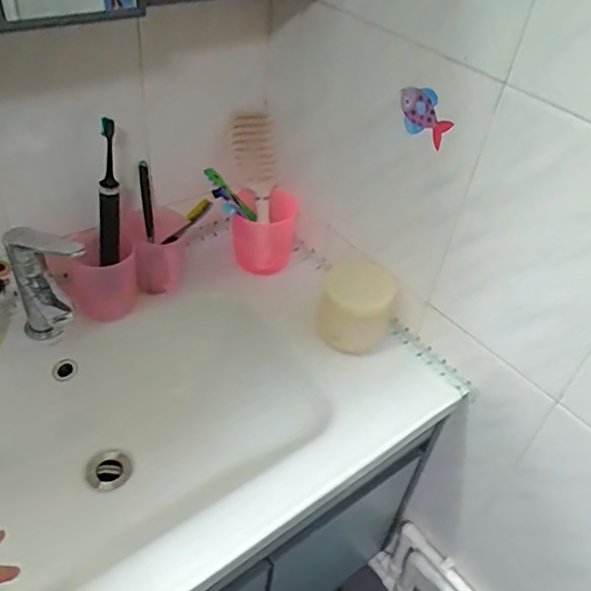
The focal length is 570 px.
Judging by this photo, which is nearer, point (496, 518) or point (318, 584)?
point (496, 518)

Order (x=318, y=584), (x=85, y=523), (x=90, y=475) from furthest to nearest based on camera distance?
(x=318, y=584)
(x=90, y=475)
(x=85, y=523)

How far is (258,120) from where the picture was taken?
0.856 m

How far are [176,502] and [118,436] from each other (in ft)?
0.456

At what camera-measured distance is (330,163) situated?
84.5cm

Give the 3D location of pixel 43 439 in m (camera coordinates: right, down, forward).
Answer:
(-0.342, 0.196, 0.771)

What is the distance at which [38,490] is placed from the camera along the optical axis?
0.739m

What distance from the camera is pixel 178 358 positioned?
84.1cm

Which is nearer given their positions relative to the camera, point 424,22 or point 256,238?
point 424,22

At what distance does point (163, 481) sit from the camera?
76.8cm

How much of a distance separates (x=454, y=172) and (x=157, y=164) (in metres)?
0.463

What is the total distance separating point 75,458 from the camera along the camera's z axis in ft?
2.571

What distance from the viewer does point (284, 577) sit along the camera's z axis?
895 millimetres

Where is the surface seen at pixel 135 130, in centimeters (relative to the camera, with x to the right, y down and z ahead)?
(-22.0, -22.6, 78.0)

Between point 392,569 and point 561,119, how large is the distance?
2.796 ft

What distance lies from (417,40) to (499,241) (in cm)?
23.8

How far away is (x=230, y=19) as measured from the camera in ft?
2.406

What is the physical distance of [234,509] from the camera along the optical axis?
0.609m

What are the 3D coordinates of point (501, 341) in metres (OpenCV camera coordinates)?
(0.247, 0.056, 0.681)

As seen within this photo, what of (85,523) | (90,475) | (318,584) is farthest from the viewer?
(318,584)

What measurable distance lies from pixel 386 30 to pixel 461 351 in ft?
1.327

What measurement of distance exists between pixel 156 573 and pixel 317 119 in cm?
60.5

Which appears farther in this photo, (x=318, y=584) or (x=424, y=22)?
(x=318, y=584)
